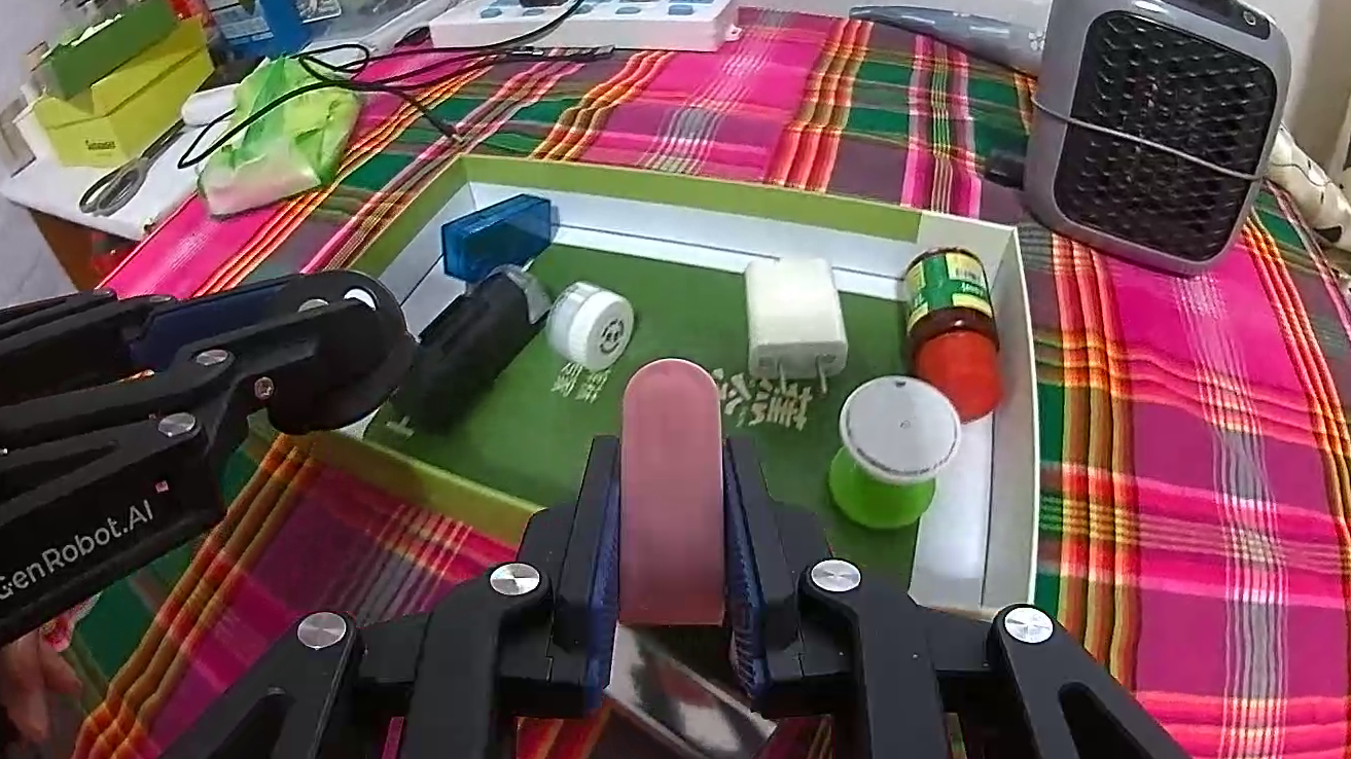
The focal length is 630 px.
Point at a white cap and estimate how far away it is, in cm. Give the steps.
Position in the image: (592, 324)
Edge pixels: (572, 361), (607, 291)
Apparent size = √((607 - 572)² + (361 - 291)²) = 78 px
Physical size ≈ 2.6 cm
Distance = focal length · physical size / apparent size = 630 · 2.6 / 78 = 21.0 cm
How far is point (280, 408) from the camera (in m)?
0.132
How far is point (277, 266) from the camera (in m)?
0.291
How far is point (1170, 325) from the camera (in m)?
0.208
